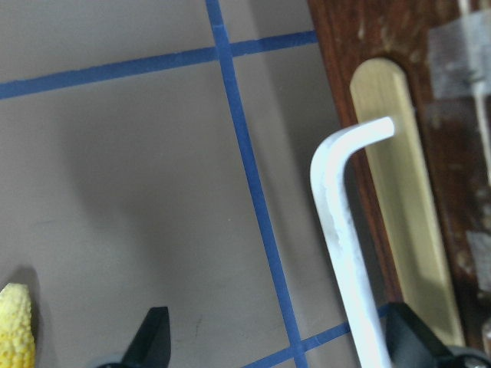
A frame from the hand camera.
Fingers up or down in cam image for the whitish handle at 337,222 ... Up.
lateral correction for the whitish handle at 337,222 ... 0.020 meters to the right.
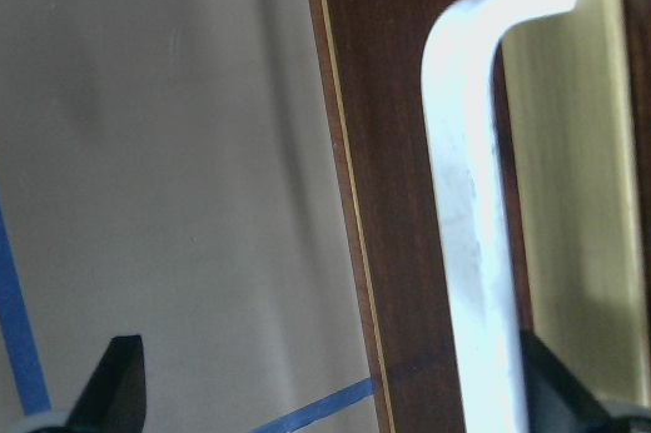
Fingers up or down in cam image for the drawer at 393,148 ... Up.
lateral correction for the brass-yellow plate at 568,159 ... 0.064 meters to the right.
